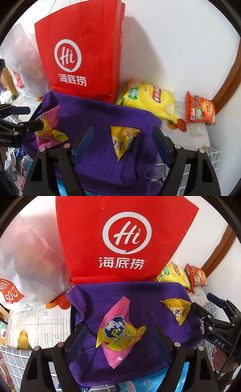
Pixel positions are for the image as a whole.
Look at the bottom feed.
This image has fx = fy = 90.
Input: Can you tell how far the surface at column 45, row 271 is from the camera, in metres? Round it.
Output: The surface at column 45, row 271 sits about 0.14 metres away.
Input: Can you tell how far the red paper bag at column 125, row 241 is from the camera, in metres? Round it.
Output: The red paper bag at column 125, row 241 sits about 0.14 metres away.
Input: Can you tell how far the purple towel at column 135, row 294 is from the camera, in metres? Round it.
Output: The purple towel at column 135, row 294 sits about 0.24 metres away.
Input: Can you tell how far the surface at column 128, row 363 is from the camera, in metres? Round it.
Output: The surface at column 128, row 363 sits about 0.16 metres away.
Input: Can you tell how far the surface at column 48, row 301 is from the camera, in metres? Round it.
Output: The surface at column 48, row 301 sits about 0.19 metres away.
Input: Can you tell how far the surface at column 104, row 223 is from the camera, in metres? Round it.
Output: The surface at column 104, row 223 sits about 0.10 metres away.
